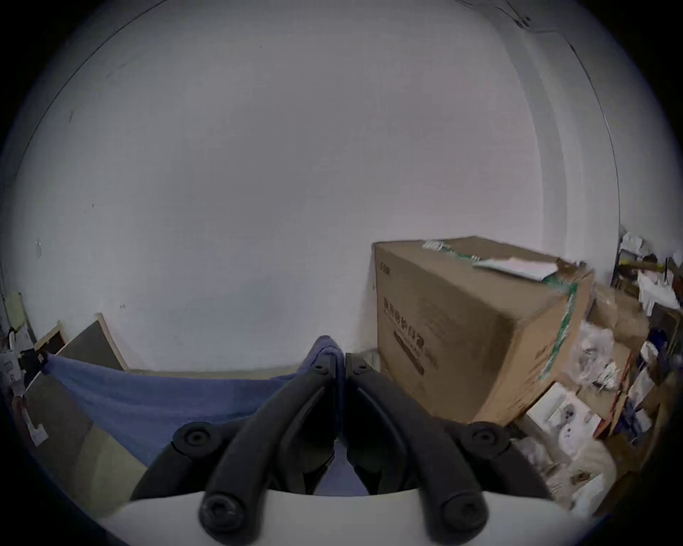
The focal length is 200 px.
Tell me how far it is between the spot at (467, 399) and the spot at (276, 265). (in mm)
686 mm.
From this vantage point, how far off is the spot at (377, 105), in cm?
58.8 cm.
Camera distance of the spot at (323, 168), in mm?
636 mm.
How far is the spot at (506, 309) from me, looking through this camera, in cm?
21.7 cm.
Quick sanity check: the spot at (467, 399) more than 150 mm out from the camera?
Yes.
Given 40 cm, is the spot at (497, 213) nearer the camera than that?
No.
